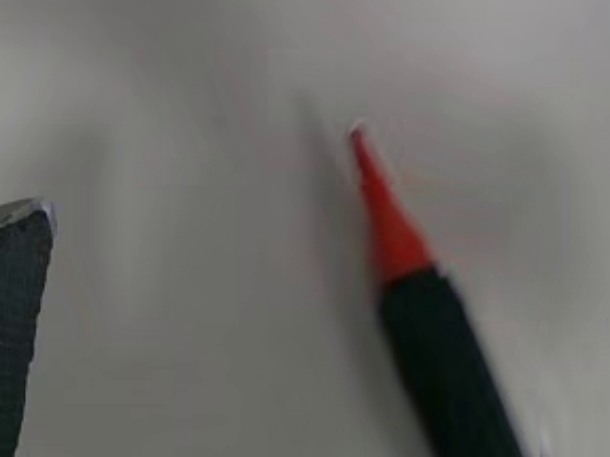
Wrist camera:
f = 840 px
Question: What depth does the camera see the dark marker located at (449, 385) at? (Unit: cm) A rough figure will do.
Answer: 14

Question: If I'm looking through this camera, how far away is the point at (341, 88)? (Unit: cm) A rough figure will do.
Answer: 15

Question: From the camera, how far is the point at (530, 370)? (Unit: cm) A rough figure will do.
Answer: 15

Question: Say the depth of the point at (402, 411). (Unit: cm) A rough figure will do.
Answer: 14

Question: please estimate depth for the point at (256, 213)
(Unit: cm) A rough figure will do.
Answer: 15

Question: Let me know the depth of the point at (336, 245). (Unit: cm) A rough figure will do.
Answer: 15

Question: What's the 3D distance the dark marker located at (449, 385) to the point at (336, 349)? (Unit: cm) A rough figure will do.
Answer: 2

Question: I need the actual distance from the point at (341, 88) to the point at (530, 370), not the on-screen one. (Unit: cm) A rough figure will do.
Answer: 6

